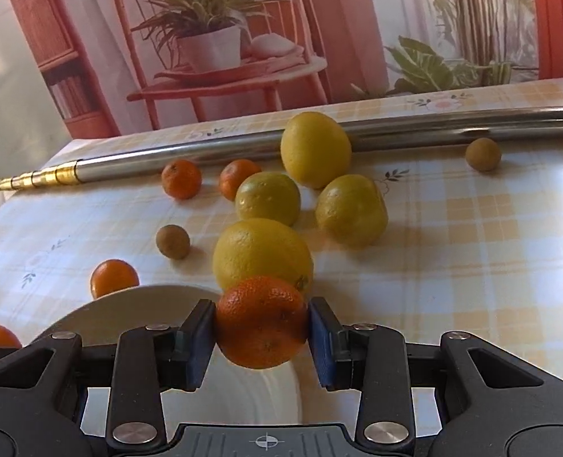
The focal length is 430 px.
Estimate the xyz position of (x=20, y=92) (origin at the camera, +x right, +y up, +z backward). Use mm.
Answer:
(-809, 418, -1107)

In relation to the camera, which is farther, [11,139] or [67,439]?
[11,139]

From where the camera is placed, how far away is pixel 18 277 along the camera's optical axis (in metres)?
0.360

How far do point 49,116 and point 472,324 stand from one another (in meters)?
1.349

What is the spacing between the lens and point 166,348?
0.098m

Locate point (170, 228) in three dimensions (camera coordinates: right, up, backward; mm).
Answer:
(-84, 0, -317)

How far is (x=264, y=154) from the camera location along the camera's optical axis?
0.388 meters

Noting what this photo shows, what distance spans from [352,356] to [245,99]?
0.799 meters

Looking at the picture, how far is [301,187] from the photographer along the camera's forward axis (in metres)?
0.354

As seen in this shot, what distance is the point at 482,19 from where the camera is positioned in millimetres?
588

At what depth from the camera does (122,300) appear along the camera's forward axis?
0.853 ft

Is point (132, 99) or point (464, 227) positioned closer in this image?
point (464, 227)

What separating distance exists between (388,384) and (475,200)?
0.245 metres

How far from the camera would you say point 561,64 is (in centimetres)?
57.2

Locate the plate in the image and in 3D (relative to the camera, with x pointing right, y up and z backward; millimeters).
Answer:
(132, 309), at (-94, -52, -259)

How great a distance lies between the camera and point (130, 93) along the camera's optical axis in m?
0.903

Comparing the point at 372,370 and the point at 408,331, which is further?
the point at 408,331

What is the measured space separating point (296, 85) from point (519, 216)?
0.607 meters
